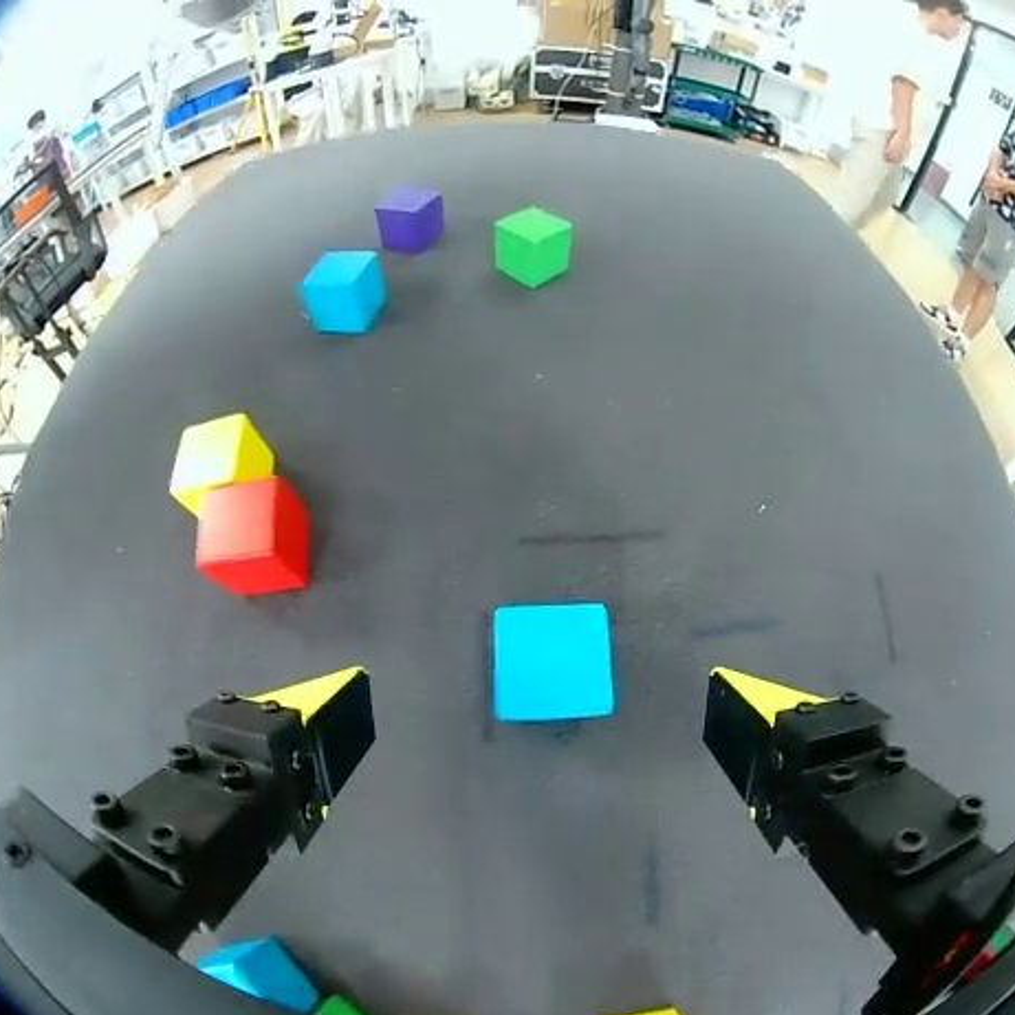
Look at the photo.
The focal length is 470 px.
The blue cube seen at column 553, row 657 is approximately 0.031m in width.
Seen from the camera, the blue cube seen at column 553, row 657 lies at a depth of 0.116m.
